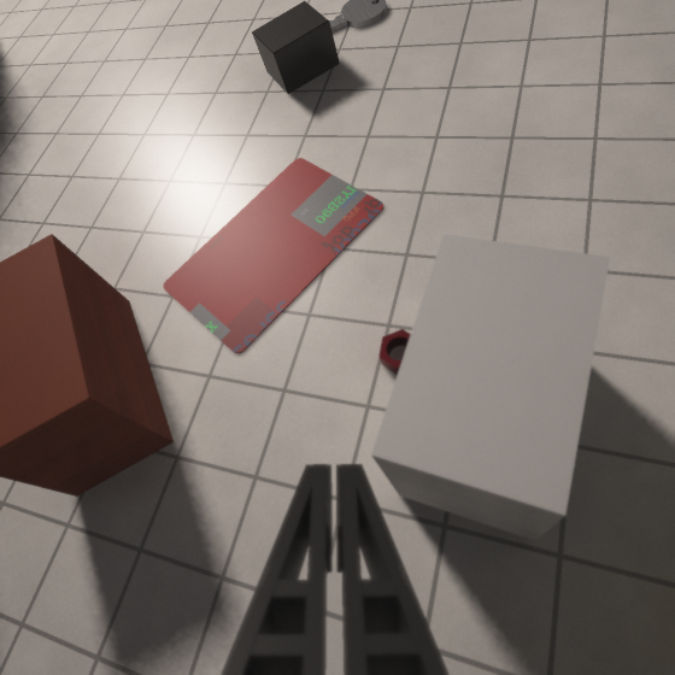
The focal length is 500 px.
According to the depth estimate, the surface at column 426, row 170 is 21 centimetres from the camera.
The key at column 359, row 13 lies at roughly 26 centimetres from the camera.
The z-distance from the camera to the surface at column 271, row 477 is 16 centimetres.
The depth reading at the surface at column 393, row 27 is 26 centimetres.
